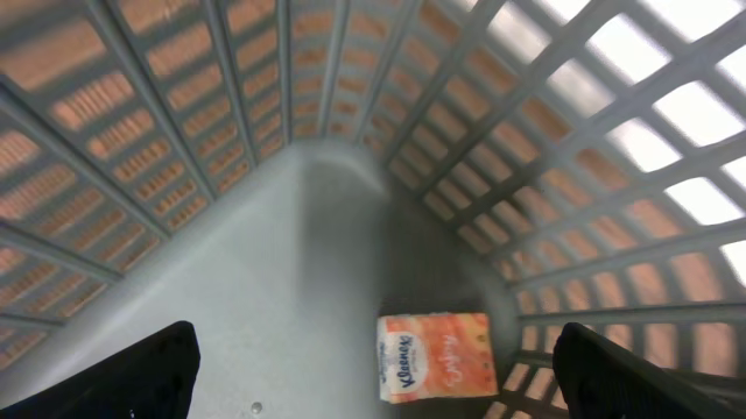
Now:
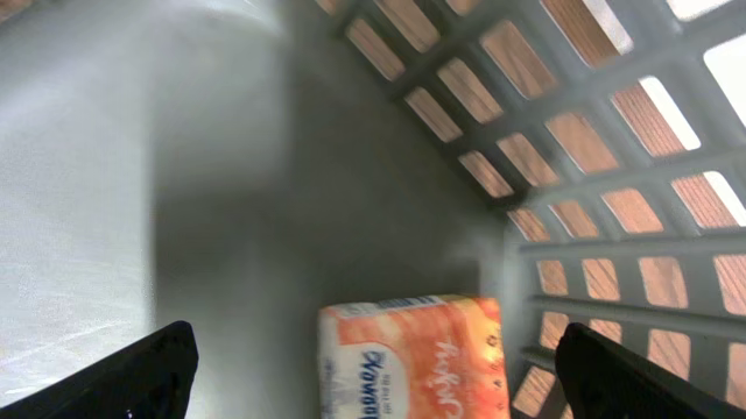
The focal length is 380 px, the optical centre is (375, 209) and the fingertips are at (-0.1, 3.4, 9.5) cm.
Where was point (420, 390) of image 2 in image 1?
[434, 361]
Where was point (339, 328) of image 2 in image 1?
[387, 323]
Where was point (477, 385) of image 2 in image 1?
[472, 364]
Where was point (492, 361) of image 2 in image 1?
[482, 350]
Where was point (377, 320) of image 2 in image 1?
[408, 320]
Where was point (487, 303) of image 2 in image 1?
[478, 315]
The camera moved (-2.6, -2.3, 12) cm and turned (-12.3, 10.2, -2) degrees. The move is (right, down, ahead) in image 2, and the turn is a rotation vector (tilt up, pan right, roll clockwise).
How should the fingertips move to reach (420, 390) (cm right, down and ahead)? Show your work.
In image 1: (434, 361)
Lens distortion: small
Without the rotation = (434, 361) rotated by (12.3, -10.2, 2) degrees = (361, 272)
Parallax in y = 272 - 390 = -118 px
Pixels from centre = 272 - 209 = 63 px
Depth = (focal length · move down - pixels from centre · move ahead) / parallax = (380 · (-2.3) - 63 · 12) / (-118) = (-874 - 756) / (-118) = -1630 / (-118) = 13.8 cm
Right of the camera = (x - centre x) · depth / focal length = (420 - 375) · 13.8 / 380 = 1.6 cm
Down from the camera = (y - centre y) · depth / focal length = (390 - 209) · 13.8 / 380 = 6.6 cm
Offset = (right, down, depth) - fingertips = (1.6, 6.6, 13.8) - (-0.1, 3.4, 9.5) = (1.7, 3.2, 4.3) cm
If I closed now, would that point be between the fingertips? no
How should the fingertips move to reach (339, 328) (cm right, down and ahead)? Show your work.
In image 1: (387, 323)
Lens distortion: small
Without the rotation = (387, 323) rotated by (12.3, -10.2, 2) degrees = (317, 238)
Parallax in y = 238 - 328 = -90 px
Pixels from centre = 238 - 209 = 29 px
Depth = (focal length · move down - pixels from centre · move ahead) / parallax = (380 · (-2.3) - 29 · 12) / (-90) = (-874 - 348) / (-90) = -1222 / (-90) = 13.6 cm
Right of the camera = (x - centre x) · depth / focal length = (339 - 375) · 13.6 / 380 = -1.3 cm
Down from the camera = (y - centre y) · depth / focal length = (328 - 209) · 13.6 / 380 = 4.3 cm
Offset = (right, down, depth) - fingertips = (-1.3, 4.3, 13.6) - (-0.1, 3.4, 9.5) = (-1.2, 0.9, 4.1) cm
If I closed now, would that point be between the fingertips? no
